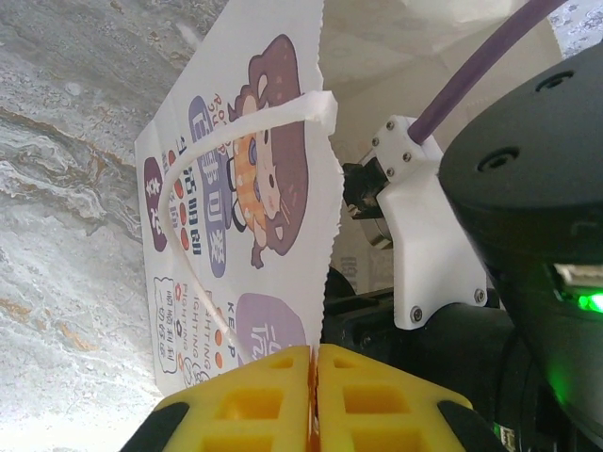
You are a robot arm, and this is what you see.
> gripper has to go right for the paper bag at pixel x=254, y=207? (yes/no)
No
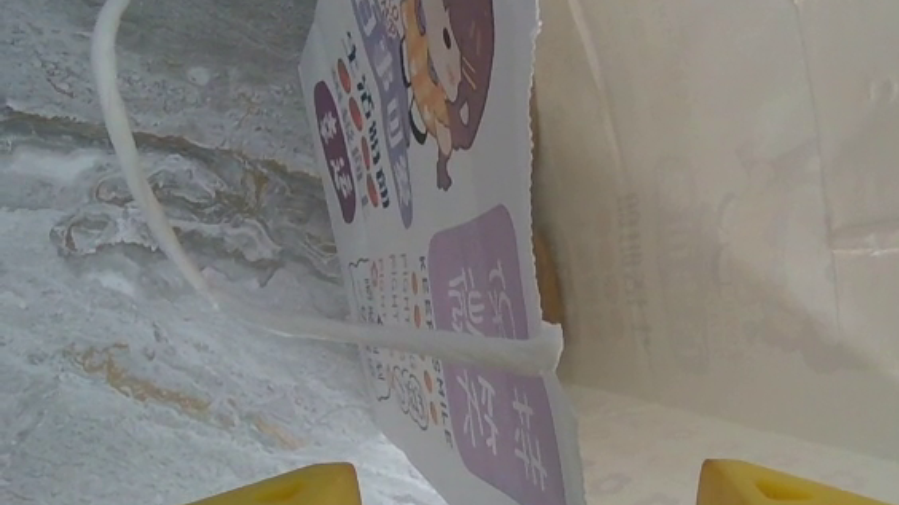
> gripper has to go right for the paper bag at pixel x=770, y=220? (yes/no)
Yes
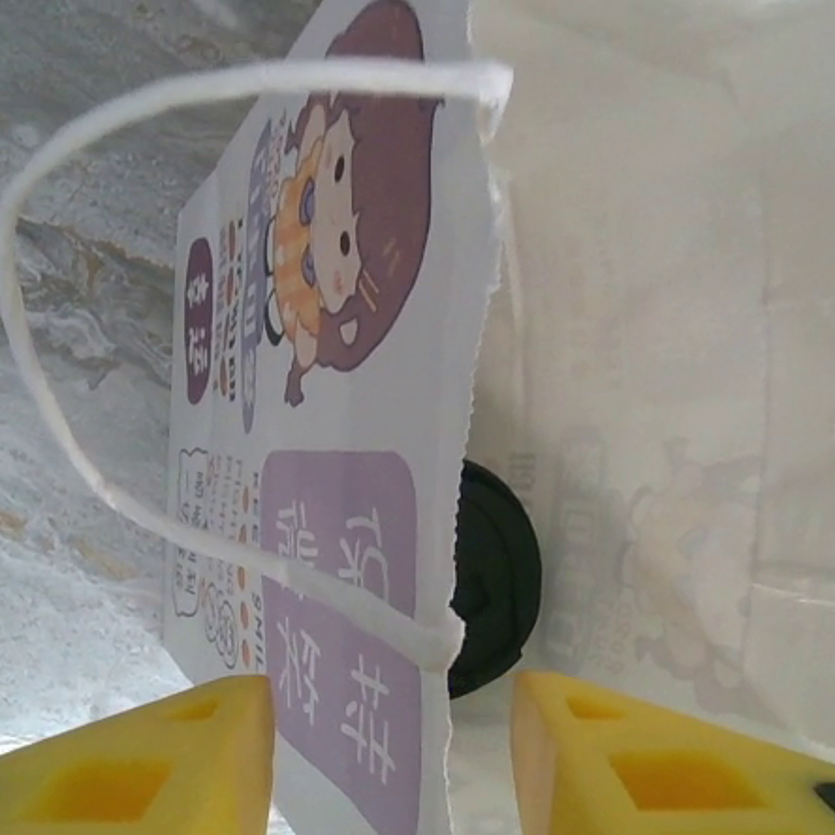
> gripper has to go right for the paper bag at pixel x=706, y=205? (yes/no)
Yes
